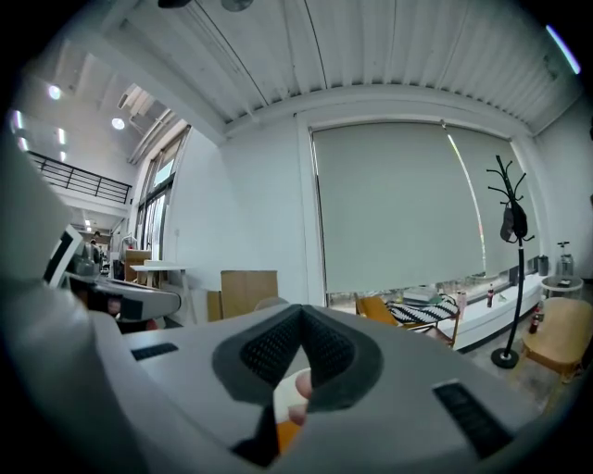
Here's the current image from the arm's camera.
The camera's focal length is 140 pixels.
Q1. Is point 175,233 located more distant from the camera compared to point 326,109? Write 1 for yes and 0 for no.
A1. 1

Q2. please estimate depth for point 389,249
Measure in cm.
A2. 110.1

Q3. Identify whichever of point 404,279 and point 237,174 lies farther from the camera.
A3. point 237,174

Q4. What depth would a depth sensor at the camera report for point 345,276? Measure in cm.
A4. 118.6

